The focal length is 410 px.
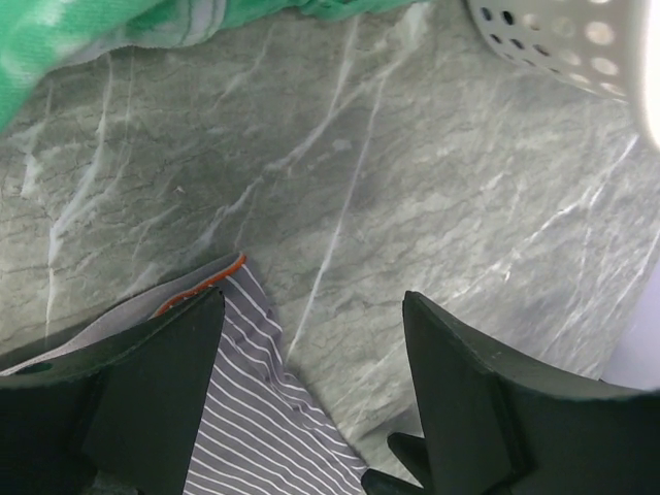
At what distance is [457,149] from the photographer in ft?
0.656

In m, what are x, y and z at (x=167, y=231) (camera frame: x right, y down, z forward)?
(-0.058, -0.007, 0.146)

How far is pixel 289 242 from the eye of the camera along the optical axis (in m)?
0.175

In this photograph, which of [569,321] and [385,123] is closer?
[385,123]

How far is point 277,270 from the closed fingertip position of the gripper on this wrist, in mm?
35

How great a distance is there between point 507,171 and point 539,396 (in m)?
0.200

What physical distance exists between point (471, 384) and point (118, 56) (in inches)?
4.98

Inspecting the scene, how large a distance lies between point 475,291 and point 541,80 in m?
0.131

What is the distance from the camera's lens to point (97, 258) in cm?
13.8

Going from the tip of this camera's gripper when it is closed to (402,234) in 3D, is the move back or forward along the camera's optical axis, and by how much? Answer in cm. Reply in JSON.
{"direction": "forward", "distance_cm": 5.9}

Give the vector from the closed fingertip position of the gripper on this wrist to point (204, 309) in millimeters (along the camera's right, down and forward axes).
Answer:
(-33, 1, -23)

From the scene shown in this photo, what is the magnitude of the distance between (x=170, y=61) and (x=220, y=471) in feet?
0.673

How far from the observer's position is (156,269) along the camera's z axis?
0.150 m

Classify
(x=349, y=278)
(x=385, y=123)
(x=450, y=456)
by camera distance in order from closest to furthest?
(x=450, y=456)
(x=385, y=123)
(x=349, y=278)

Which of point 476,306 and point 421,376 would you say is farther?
point 476,306

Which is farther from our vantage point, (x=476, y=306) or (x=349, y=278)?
(x=476, y=306)

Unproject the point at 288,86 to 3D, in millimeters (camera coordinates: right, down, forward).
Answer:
(-14, -59, 144)

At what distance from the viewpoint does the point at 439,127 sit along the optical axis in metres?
0.188

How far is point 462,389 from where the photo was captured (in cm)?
8.4

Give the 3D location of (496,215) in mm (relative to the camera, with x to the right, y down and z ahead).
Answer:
(100, -21, 241)

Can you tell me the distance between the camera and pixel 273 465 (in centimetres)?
24.3

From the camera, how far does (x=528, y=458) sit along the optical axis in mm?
60

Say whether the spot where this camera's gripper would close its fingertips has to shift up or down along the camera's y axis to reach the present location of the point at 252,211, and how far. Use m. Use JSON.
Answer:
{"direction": "up", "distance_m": 0.033}

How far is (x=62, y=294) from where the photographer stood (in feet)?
0.451

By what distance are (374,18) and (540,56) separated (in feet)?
0.201

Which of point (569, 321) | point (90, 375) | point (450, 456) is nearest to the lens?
point (90, 375)

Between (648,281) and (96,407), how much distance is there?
53.6cm
